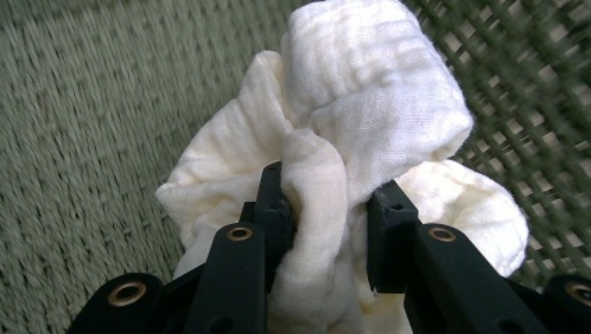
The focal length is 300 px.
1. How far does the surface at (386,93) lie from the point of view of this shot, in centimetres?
approximately 9.5 centimetres
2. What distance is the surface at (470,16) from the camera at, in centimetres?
approximately 13.4 centimetres
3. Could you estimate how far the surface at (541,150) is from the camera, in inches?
approximately 5.1 inches
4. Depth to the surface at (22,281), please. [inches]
approximately 5.9 inches
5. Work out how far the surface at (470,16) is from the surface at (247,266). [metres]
approximately 0.144 metres
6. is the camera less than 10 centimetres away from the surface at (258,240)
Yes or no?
yes
